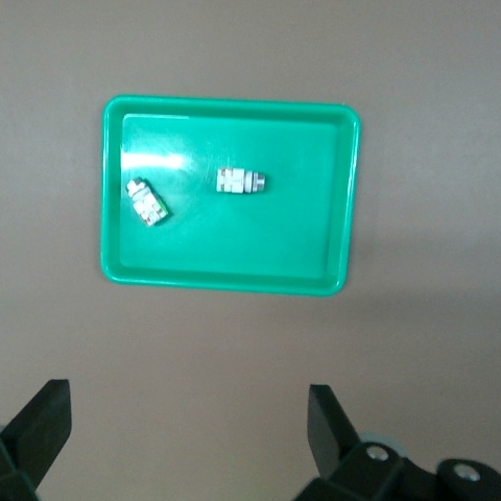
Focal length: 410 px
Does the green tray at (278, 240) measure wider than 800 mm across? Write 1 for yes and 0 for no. 0
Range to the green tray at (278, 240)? The green tray at (278, 240) sits about 57.0 cm away.
